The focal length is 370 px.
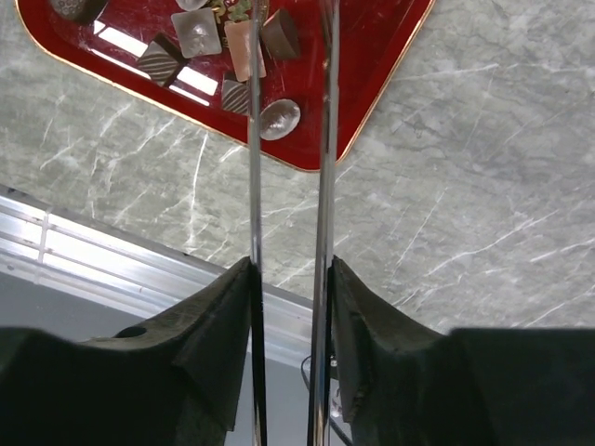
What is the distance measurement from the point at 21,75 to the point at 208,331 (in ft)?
0.984

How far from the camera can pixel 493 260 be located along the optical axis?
359 mm

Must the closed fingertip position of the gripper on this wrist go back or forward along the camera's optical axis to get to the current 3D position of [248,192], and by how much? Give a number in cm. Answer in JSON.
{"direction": "forward", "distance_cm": 17.1}

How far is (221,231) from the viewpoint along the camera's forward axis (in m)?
0.340

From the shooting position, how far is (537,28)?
256 millimetres

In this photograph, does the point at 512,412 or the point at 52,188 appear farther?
the point at 52,188

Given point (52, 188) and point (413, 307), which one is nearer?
point (52, 188)

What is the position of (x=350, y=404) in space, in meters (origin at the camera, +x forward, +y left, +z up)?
(0.084, -0.010, -0.042)

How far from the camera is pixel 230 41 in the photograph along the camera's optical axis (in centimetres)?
24.2

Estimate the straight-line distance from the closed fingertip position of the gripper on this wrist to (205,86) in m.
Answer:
0.182

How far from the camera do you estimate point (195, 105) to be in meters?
0.273

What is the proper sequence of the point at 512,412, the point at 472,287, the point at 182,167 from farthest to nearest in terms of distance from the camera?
the point at 472,287 → the point at 182,167 → the point at 512,412

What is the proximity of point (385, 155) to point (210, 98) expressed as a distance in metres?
0.146

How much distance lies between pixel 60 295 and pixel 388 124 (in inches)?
14.28

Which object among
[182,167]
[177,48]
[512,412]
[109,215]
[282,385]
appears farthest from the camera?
[282,385]

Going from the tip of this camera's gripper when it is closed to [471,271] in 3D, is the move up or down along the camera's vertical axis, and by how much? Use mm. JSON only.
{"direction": "down", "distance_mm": 32}

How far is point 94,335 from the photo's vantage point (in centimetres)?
40.3

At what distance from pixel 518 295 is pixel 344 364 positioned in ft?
1.185

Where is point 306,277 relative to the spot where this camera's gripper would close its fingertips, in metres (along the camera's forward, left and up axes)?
(0.218, -0.007, -0.038)

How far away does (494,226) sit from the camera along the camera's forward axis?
0.338 m

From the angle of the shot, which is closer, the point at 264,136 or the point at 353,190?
the point at 264,136

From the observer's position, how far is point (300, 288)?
37.5 cm

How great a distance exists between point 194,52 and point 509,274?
1.148 ft

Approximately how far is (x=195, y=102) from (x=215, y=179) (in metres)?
0.067

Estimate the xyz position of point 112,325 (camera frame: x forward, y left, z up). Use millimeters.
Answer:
(396, 210, -114)

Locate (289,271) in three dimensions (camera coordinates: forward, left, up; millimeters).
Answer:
(363, 15, -50)

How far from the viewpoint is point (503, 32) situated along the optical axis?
258mm
